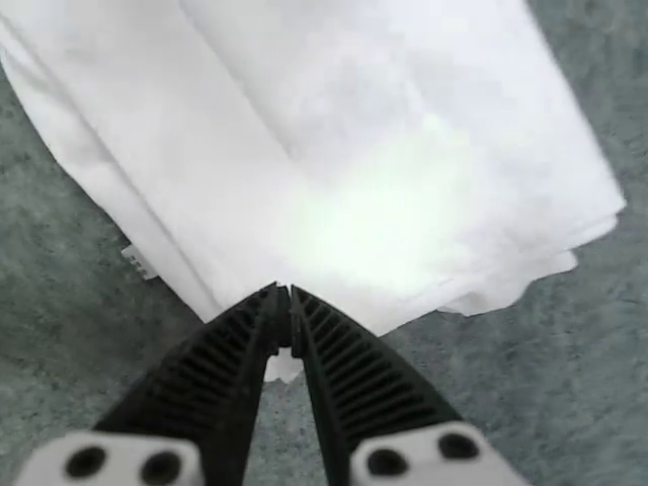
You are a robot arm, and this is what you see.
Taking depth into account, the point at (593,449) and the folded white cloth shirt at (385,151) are 18.4 centimetres apart.
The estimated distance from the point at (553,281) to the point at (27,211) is 21.3 centimetres.
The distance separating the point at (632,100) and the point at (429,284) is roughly 10.6 centimetres.
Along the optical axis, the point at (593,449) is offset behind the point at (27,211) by 5.1 centimetres.
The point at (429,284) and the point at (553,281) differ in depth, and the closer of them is the point at (429,284).
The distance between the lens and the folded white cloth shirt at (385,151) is 16.7 centimetres.
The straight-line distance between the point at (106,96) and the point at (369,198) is 9.9 centimetres.
